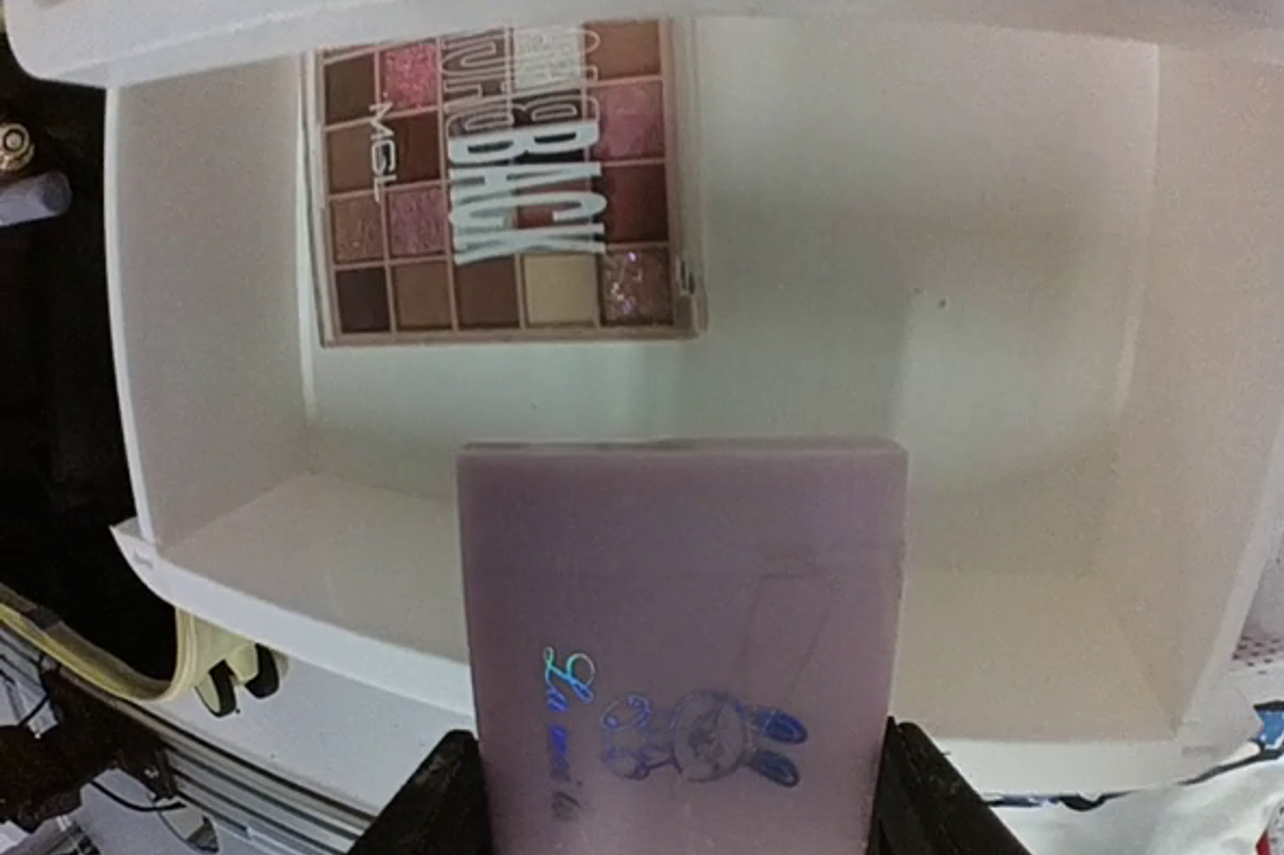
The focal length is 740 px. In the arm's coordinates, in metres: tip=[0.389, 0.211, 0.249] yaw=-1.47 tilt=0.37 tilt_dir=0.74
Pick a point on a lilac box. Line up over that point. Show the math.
Lilac box: pixel (683, 652)
Spot straight below the gripper: (681, 764)
Error right in the picture ~ 0.002 m
Error up in the picture ~ 0.024 m
Picture right, in the arm's axes = (cos(yaw), sin(yaw)) = (cos(-1.47), sin(-1.47)) = (0.101, -0.995)
Picture up, in the arm's axes = (-sin(yaw), cos(yaw)) = (0.995, 0.101)
Move = error right * picture right + error up * picture up = 0.002 * (0.101, -0.995) + 0.024 * (0.995, 0.101) = (0.024, 0.000) m
Target = tip + move = (0.389, 0.211) + (0.024, 0.000) = (0.413, 0.211) m
Distance to move = sqrt(0.024**2 + 0.000**2) = 0.024 m
Lined up to begin with (within 0.02 m)? 0.024 >= 0.02, so no
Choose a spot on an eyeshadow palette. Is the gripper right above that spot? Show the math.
Eyeshadow palette: pixel (503, 176)
Spot straight below the gripper: (681, 764)
Error right in the picture ~ -0.061 m
Error up in the picture ~ 0.092 m
Picture right, in the arm's axes = (cos(yaw), sin(yaw)) = (cos(-1.47), sin(-1.47)) = (0.101, -0.995)
Picture up, in the arm's axes = (-sin(yaw), cos(yaw)) = (0.995, 0.101)
Move = error right * picture right + error up * picture up = -0.061 * (0.101, -0.995) + 0.092 * (0.995, 0.101) = (0.085, 0.070) m
Target = tip + move = (0.389, 0.211) + (0.085, 0.070) = (0.474, 0.281) m
Distance to move = sqrt(0.085**2 + 0.070**2) = 0.110 m
Lined up (within 0.02 m)? 0.110 >= 0.02, so no
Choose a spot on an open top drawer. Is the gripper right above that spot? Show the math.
Open top drawer: pixel (1213, 414)
Spot straight below the gripper: (681, 764)
Error right in the picture ~ 0.092 m
Error up in the picture ~ 0.042 m
Picture right, in the arm's axes = (cos(yaw), sin(yaw)) = (cos(-1.47), sin(-1.47)) = (0.101, -0.995)
Picture up, in the arm's axes = (-sin(yaw), cos(yaw)) = (0.995, 0.101)
Move = error right * picture right + error up * picture up = 0.092 * (0.101, -0.995) + 0.042 * (0.995, 0.101) = (0.051, -0.087) m
Target = tip + move = (0.389, 0.211) + (0.051, -0.087) = (0.440, 0.124) m
Distance to move = sqrt(0.051**2 + (-0.087)**2) = 0.101 m
Lined up (within 0.02 m)? 0.101 >= 0.02, so no
